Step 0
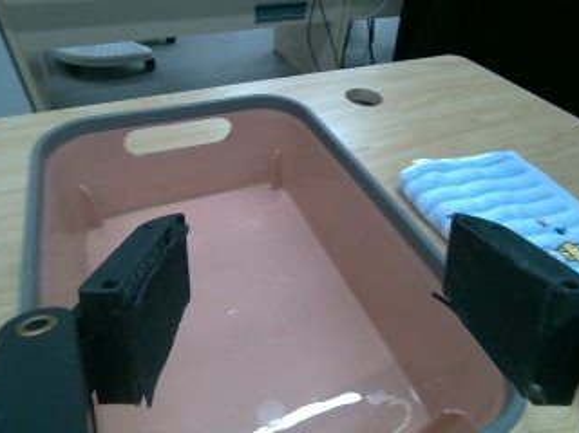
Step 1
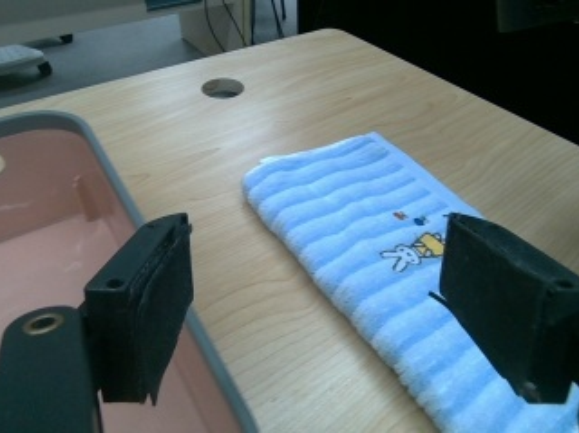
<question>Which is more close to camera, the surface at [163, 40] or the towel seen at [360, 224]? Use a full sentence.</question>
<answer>The surface at [163, 40] and the towel seen at [360, 224] differ in depth, and the closer of them is the towel seen at [360, 224].</answer>
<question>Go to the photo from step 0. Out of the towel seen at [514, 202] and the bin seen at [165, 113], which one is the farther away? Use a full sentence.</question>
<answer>Of the towel seen at [514, 202] and the bin seen at [165, 113], the more remote from the camera is the towel.</answer>
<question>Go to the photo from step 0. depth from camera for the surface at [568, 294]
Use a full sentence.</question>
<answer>The range from the camera to the surface at [568, 294] is 6.8cm.</answer>
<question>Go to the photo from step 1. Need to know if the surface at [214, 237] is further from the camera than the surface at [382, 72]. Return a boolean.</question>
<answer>false</answer>
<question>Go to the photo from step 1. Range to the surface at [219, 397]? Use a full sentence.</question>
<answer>The range from the camera to the surface at [219, 397] is 13.6cm.</answer>
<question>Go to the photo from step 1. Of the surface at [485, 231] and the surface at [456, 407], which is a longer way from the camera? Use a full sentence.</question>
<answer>For the surface at [485, 231] versus the surface at [456, 407], the deeper object is the surface at [456, 407].</answer>
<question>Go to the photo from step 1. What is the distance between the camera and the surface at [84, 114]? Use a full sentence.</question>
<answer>In camera coordinates, the surface at [84, 114] has a depth of 40.3cm.</answer>
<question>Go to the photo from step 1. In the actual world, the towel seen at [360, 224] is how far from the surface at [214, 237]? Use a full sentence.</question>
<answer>The towel seen at [360, 224] and the surface at [214, 237] sit about 11.0cm from each other.</answer>
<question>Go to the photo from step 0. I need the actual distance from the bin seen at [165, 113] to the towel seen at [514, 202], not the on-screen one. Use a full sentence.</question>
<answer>Measured in 3D, the distance from the bin seen at [165, 113] to the towel seen at [514, 202] is 31.3cm.</answer>
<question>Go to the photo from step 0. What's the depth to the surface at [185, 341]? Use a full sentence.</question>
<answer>The camera sees the surface at [185, 341] at a depth of 24.8cm.</answer>
